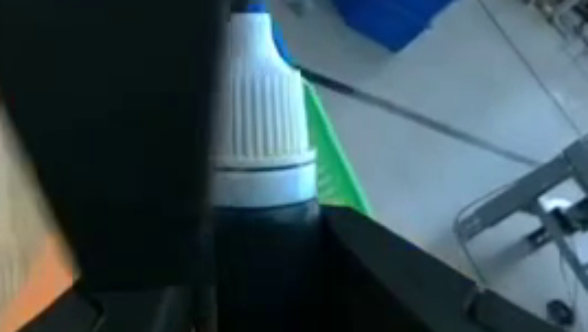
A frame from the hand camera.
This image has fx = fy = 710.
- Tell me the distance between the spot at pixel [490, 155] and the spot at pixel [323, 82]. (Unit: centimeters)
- approx. 112.7 centimeters
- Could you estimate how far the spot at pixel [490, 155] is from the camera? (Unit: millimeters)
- approx. 3459 millimeters
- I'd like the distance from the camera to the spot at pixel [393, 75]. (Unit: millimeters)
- approx. 3214 millimeters
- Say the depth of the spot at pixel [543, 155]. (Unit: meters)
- approx. 3.960 meters
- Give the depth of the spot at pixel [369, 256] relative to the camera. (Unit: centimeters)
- approx. 8.8 centimeters
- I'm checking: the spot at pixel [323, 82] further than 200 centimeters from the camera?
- yep
